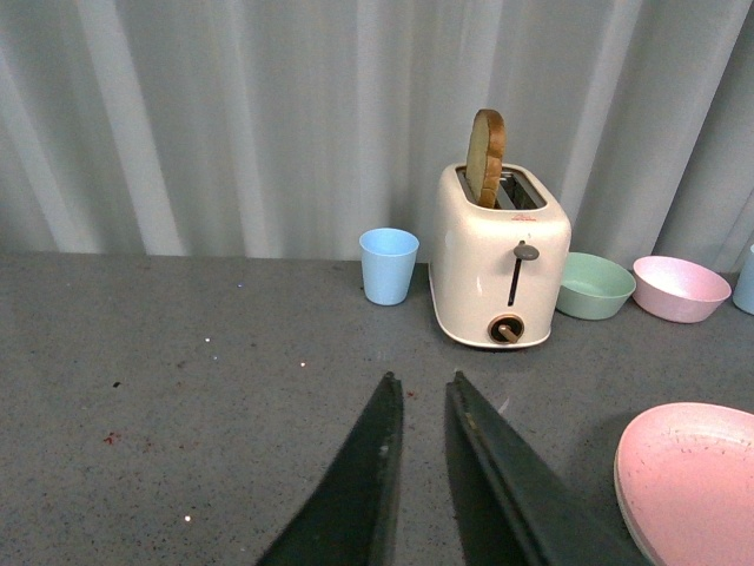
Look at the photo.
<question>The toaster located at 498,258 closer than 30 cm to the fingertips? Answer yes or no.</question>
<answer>No.</answer>
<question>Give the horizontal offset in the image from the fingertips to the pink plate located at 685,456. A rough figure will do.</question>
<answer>27 cm right.</answer>
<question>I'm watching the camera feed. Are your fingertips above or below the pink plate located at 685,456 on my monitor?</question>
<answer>Above.</answer>
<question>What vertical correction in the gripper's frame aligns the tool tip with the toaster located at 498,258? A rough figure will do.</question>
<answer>14 cm down.</answer>
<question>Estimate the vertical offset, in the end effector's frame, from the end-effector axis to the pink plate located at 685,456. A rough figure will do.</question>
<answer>27 cm down.</answer>
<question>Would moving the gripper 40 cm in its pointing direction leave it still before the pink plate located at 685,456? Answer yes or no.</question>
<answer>No.</answer>
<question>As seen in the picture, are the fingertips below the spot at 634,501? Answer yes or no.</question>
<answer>No.</answer>
